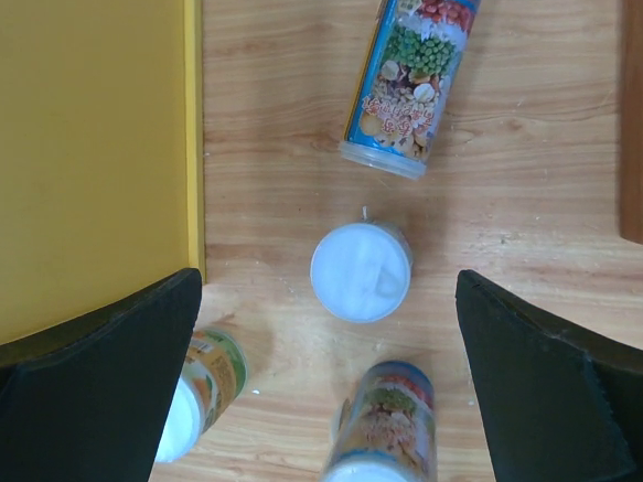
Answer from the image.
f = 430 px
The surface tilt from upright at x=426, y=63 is 83 deg.
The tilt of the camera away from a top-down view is 16 deg.
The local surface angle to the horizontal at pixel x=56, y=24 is 89 deg.
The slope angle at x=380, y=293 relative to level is 2 deg.
